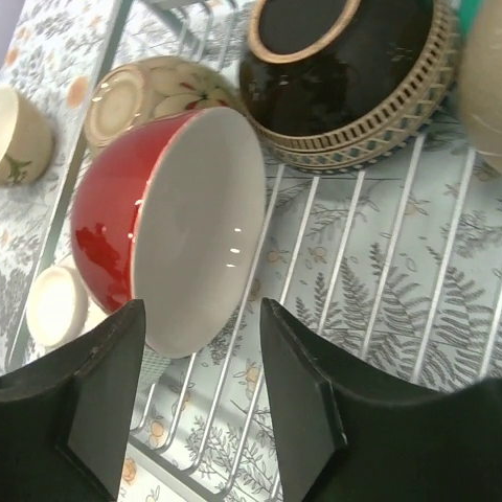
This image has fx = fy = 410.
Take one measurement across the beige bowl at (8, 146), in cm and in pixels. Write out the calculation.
True size: about 10.9 cm
Opposite edges: (7, 86), (7, 183)
Size in pixels = 183 - 86 = 97 px
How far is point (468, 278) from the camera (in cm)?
21.0
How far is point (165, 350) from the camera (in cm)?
19.0
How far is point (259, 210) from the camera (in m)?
0.236
